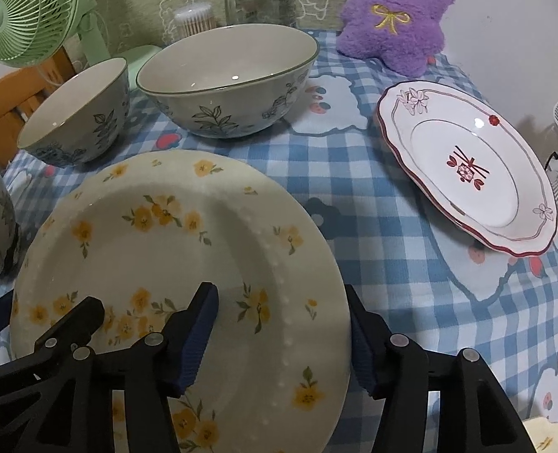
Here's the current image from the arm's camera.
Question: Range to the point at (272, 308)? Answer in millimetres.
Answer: 101 millimetres

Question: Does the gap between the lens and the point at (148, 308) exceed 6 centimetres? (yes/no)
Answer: Yes

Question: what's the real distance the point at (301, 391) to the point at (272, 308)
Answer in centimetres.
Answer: 4 centimetres

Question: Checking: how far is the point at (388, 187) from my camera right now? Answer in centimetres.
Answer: 16 centimetres

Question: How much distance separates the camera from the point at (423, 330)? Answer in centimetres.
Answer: 12 centimetres

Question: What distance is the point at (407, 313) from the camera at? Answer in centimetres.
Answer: 12 centimetres

